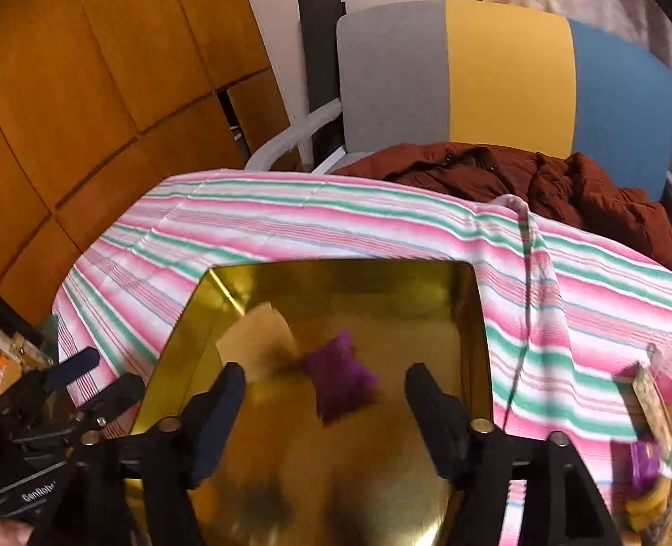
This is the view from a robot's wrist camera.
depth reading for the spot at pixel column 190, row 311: 10.8 inches
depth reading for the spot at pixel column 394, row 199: 15.7 inches
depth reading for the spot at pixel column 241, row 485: 7.3 inches
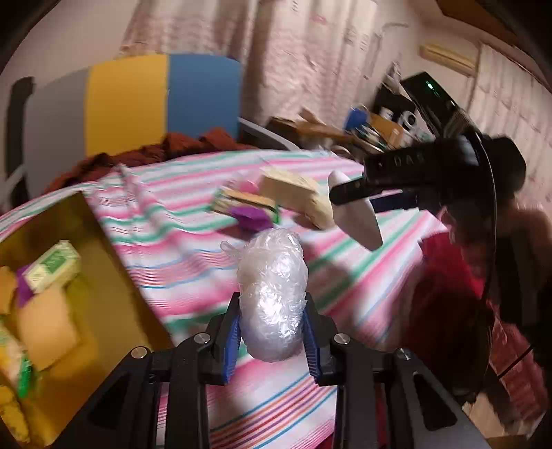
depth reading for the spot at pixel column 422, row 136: 77.4 inches
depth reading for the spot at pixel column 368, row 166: 5.1 inches
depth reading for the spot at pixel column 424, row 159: 4.0 inches
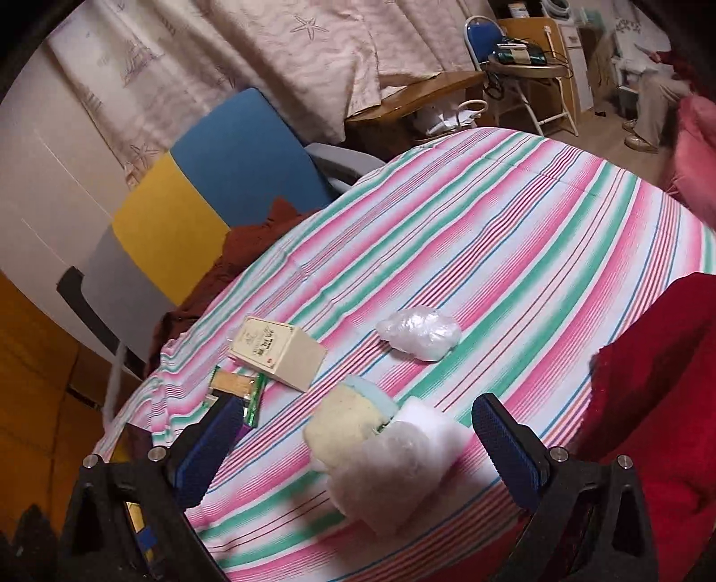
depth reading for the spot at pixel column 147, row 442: 13.1 inches
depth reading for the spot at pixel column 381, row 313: 11.1 inches
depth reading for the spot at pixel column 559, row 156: 10.9 inches
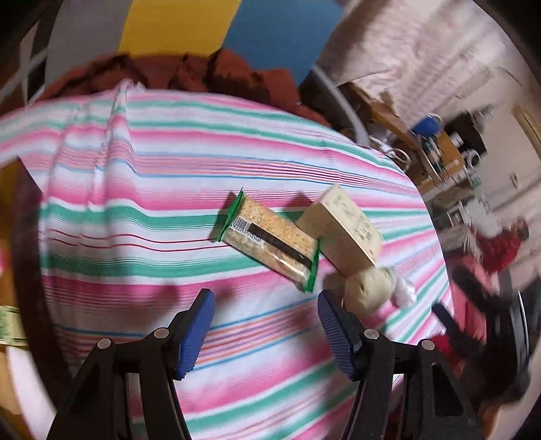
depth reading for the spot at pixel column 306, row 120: 12.9 inches
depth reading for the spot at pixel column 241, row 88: 12.8 inches
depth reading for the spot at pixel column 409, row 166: 55.1 inches
